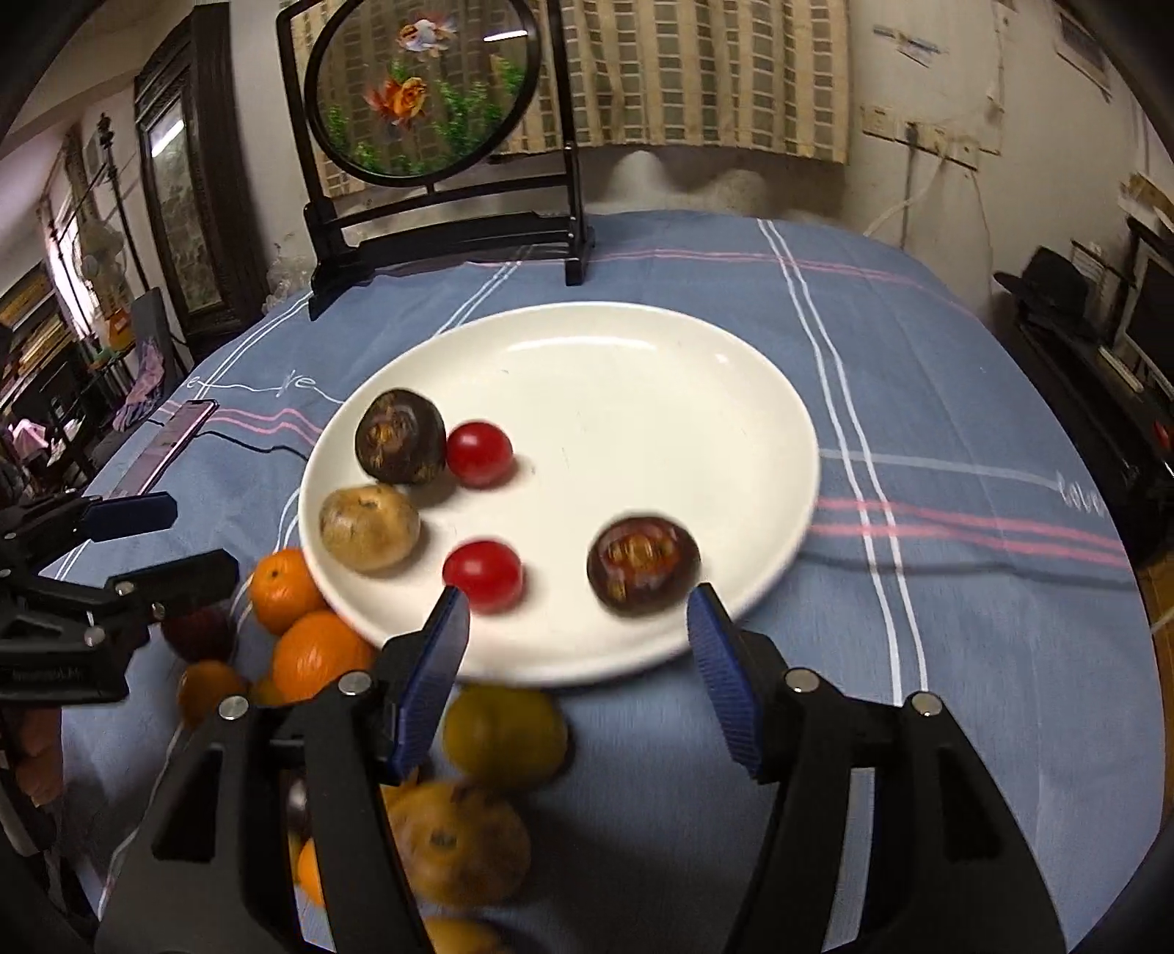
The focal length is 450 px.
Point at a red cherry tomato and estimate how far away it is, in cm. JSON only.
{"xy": [483, 568], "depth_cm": 16.0}
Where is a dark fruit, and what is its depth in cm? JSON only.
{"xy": [401, 428], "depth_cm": 18.9}
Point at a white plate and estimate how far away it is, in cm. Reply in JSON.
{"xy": [625, 409], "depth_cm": 25.4}
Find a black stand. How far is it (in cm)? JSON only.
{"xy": [344, 266], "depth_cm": 50.1}
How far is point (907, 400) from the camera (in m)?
0.23
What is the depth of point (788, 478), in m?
0.18
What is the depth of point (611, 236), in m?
0.50
